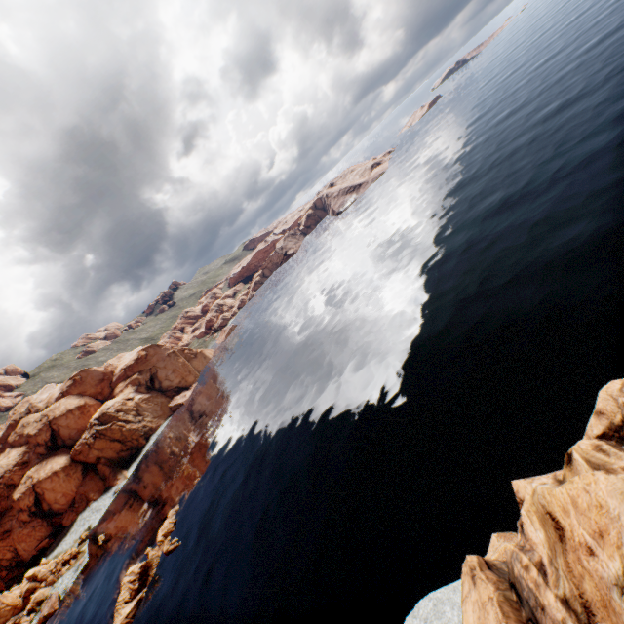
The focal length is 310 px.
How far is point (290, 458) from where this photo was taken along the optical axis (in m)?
38.7

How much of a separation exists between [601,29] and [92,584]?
150752 millimetres

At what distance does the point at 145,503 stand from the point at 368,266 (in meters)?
64.8

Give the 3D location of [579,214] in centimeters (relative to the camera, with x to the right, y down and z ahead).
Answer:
(2876, -1053, 3353)

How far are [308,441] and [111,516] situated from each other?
60737 millimetres

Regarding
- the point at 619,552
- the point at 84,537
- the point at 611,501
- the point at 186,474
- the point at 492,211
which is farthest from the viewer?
the point at 84,537

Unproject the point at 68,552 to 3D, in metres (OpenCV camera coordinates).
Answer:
(-50.97, 50.36, 65.38)

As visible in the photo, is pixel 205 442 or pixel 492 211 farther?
pixel 205 442

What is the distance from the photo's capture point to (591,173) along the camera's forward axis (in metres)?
37.1

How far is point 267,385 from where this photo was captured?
59.7 metres

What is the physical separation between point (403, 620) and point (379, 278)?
4734 cm

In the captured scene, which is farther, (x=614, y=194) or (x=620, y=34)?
(x=620, y=34)

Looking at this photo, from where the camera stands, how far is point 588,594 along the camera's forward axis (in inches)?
252

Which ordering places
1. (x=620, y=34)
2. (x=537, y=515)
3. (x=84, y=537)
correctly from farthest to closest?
(x=84, y=537) → (x=620, y=34) → (x=537, y=515)

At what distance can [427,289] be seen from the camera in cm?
4422

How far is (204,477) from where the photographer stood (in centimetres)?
5109

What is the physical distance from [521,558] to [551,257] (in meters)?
32.3

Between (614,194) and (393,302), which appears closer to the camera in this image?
(614,194)

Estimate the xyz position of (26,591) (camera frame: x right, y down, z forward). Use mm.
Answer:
(-53558, 52460, 58594)

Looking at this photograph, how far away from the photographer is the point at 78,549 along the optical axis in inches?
2566

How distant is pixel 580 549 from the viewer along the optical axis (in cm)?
653

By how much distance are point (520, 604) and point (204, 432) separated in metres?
66.1

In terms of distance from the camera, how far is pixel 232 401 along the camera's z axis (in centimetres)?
6706
